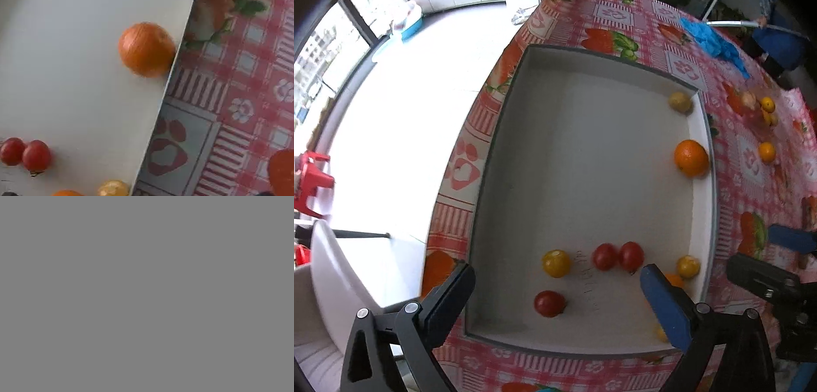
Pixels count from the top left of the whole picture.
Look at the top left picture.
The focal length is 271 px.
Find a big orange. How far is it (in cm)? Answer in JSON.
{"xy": [146, 48], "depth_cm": 18.0}
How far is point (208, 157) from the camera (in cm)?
20.1
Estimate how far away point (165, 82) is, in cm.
20.8
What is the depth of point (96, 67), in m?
0.217
